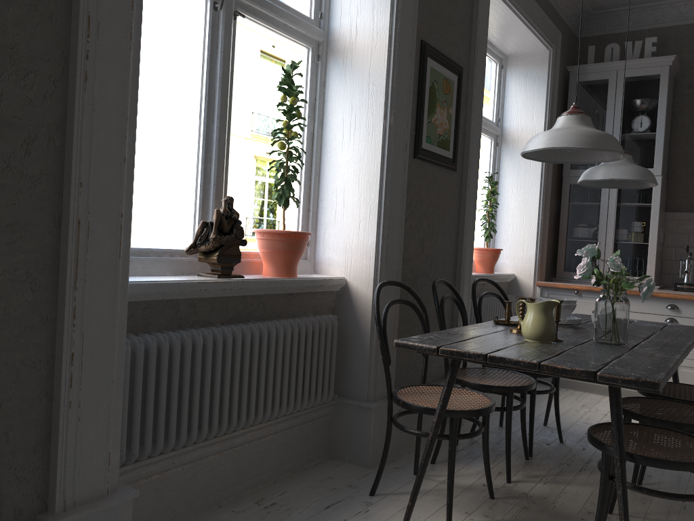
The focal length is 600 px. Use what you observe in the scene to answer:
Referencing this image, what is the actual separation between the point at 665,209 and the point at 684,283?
30.5 inches

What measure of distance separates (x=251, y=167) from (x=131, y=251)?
5.63 m

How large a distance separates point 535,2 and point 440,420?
11.6 ft

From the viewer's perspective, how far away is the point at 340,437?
9.74 feet

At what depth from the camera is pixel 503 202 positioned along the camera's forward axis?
5168 millimetres

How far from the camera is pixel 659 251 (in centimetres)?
504

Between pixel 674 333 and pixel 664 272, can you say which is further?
pixel 664 272

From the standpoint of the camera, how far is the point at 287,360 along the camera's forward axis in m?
2.56

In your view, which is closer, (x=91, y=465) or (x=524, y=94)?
(x=91, y=465)

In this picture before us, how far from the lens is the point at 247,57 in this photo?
24.6ft

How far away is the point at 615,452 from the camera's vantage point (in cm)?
193

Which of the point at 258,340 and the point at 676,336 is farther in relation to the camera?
the point at 676,336

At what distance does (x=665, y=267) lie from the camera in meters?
5.21

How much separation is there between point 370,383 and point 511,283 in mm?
2536

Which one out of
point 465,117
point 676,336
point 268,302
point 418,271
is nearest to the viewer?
point 268,302

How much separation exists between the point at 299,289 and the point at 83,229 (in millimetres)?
1212

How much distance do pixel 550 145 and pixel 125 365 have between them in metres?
1.62

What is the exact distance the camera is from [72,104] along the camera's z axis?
61.4 inches

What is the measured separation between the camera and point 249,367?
7.93ft

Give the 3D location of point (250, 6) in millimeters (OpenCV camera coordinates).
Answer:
(-538, -1114, 2634)

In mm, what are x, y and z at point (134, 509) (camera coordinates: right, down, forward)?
(-822, 856, 2069)

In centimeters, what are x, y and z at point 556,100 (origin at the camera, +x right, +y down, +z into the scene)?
(157, -137, 512)

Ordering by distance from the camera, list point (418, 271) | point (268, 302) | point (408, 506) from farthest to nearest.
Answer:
point (418, 271) → point (268, 302) → point (408, 506)
